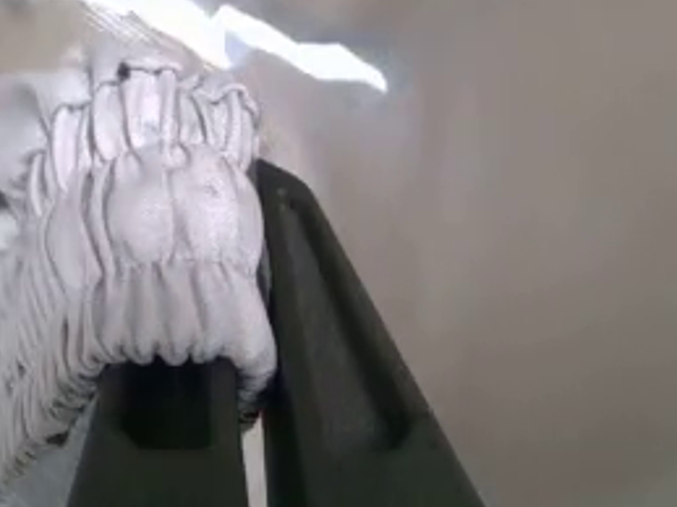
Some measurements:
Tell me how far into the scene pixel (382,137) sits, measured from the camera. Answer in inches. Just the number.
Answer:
62.3
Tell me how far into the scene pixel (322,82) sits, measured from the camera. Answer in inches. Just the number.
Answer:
69.1
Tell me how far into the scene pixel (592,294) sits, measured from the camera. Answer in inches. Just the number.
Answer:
48.0
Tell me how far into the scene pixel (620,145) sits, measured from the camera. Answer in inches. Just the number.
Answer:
48.7
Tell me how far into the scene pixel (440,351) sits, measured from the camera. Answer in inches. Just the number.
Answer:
54.7
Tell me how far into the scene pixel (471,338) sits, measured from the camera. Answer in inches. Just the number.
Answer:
53.3
